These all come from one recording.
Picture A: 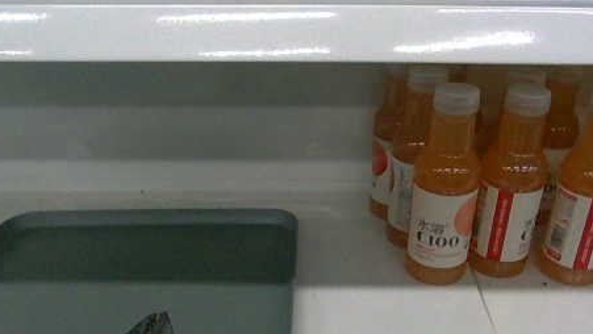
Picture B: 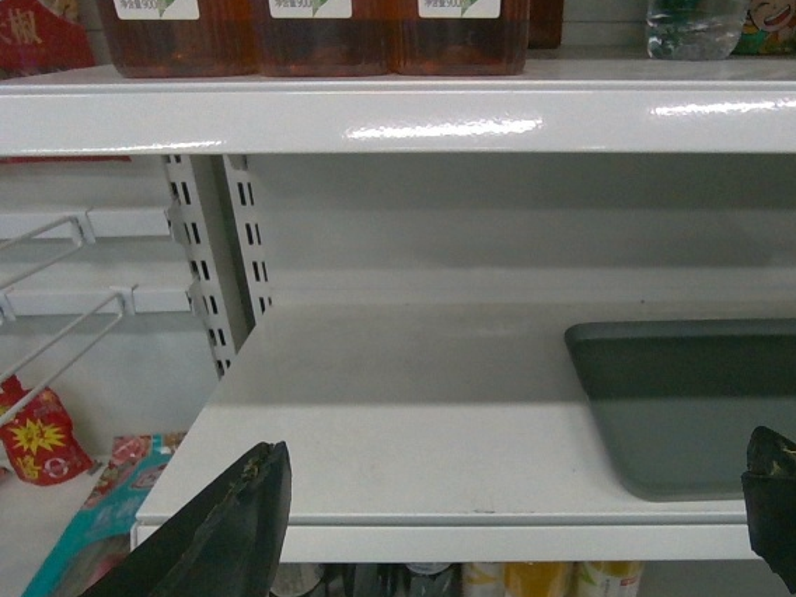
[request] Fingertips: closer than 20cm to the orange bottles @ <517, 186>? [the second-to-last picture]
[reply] no
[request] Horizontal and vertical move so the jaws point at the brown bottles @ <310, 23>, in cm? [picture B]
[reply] 8.0 to the left, then 5.8 up
